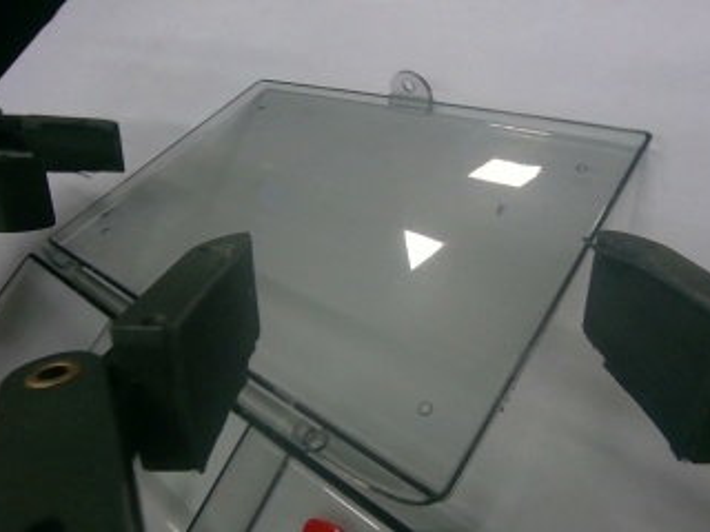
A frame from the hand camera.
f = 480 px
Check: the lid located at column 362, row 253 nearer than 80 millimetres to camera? nope
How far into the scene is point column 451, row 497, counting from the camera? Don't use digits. one hundred twenty-seven millimetres
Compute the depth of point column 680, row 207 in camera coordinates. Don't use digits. one hundred thirty-two millimetres
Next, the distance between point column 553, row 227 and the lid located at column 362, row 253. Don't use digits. sixty-six millimetres
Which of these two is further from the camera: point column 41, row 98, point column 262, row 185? point column 41, row 98
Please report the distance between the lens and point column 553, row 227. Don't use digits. one hundred forty-seven millimetres
